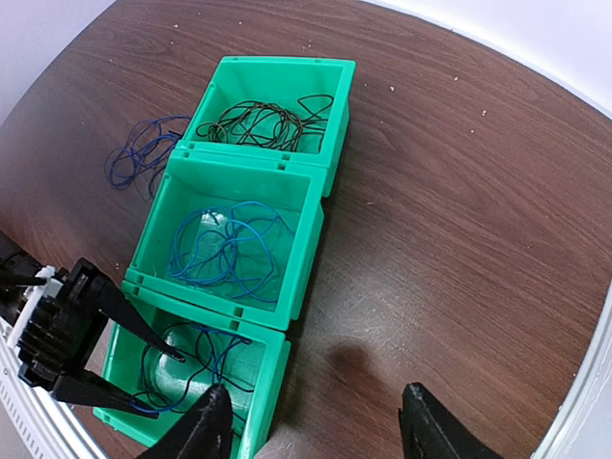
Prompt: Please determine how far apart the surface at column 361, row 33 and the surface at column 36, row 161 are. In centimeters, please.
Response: 57.3 centimeters

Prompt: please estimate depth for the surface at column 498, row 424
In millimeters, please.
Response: 221 millimeters

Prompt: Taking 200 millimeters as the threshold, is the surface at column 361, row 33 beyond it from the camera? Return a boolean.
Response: true

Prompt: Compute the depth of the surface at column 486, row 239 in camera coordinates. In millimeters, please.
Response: 279 millimeters

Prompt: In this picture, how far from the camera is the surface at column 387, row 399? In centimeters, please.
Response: 24.8 centimeters

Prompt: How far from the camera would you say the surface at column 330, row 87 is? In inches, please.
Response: 11.9 inches

